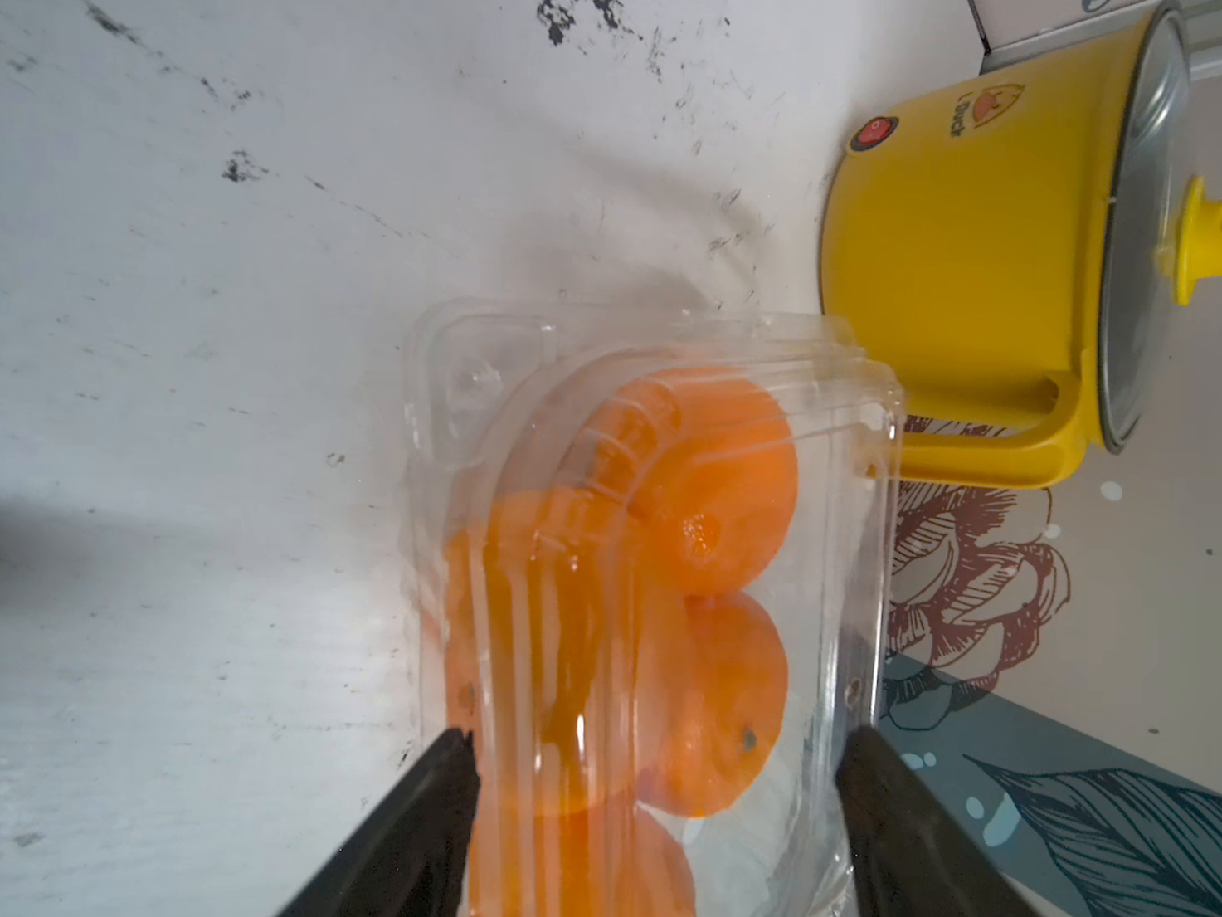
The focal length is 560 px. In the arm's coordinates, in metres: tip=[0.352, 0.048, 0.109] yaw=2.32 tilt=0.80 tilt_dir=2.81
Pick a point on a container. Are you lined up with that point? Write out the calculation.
Container: at (1026, 231)
Where the gripper would land if it went straight down: (443, 584)
Error right in the picture ≈ 0.186 m
Error up in the picture ≈ 0.110 m
Picture right, in the arm's axes = (cos(yaw), sin(yaw)) = (cos(2.32), sin(2.32)) = (-0.681, 0.732)
Picture up, in the arm's axes = (-sin(yaw), cos(yaw)) = (-0.732, -0.681)
Move = error right * picture right + error up * picture up = 0.186 * (-0.681, 0.732) + 0.110 * (-0.732, -0.681) = (-0.207, 0.061) m
Target = tip + move = (0.352, 0.048) + (-0.207, 0.061) = (0.145, 0.109) m
Length of the move = sqrt((-0.207)^2 + 0.061^2) = 0.216 m
Lined up (within 0.02 m)? 0.216 >= 0.02, so no
